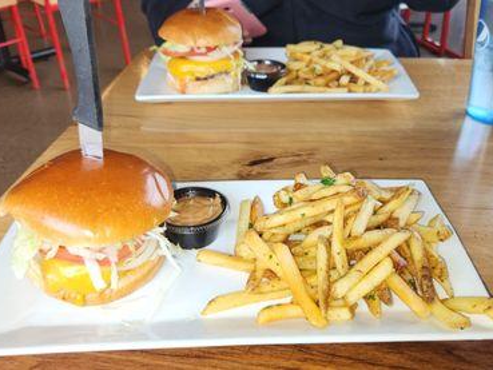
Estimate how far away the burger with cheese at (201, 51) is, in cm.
63.9
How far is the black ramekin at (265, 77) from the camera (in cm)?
63.0
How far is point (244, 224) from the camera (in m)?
0.39
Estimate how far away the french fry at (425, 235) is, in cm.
36.6
